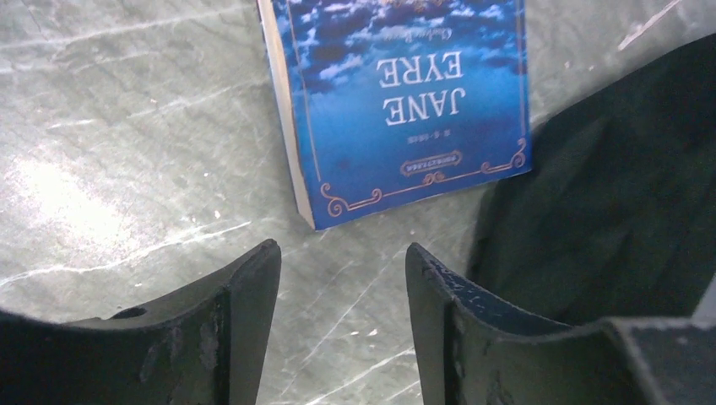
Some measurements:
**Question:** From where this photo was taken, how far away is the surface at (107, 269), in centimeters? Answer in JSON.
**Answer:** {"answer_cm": 18.4}

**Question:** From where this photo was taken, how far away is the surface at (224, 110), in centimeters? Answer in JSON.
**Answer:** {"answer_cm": 18.8}

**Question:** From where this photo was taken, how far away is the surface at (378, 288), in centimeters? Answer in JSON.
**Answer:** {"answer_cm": 23.7}

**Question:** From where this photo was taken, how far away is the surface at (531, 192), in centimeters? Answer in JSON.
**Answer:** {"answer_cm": 21.5}

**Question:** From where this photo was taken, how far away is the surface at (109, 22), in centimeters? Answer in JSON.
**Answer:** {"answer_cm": 16.5}

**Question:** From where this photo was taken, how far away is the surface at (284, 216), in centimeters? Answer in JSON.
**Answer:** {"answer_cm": 20.8}

